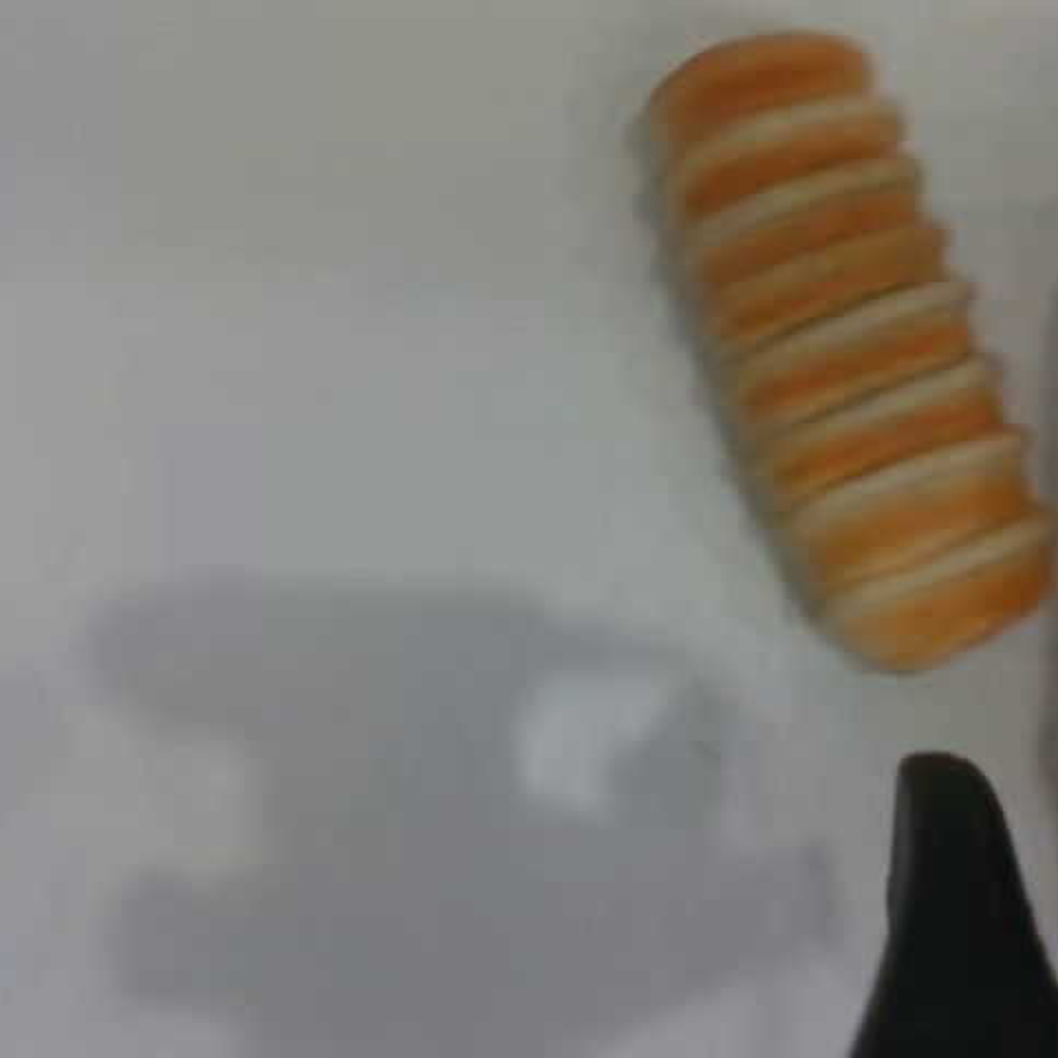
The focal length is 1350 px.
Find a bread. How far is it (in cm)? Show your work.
Position in the image: (884, 452)
Endpoints: (734, 43), (958, 649)
Span in the image = sqrt((958 - 734)^2 + (649 - 43)^2) = 646 px
True span ≈ 12.5 cm
Depth = focal length * true span / span in the image = 1350 * 12.5 / 646 = 26.1 cm
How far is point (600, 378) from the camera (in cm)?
29.1
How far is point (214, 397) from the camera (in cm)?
27.4
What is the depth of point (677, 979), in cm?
26.8
